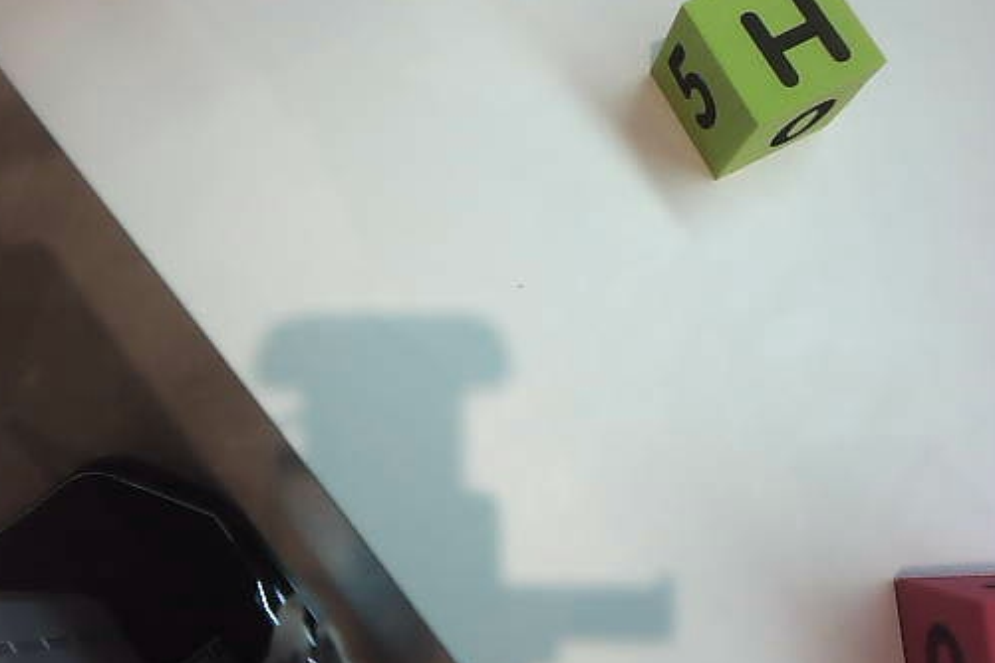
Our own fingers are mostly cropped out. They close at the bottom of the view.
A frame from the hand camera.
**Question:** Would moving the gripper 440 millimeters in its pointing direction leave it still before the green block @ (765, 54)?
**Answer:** No.

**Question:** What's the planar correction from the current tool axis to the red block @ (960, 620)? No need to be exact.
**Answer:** Right 178 millimeters, then down 143 millimeters.

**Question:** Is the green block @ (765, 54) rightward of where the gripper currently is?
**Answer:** Yes.

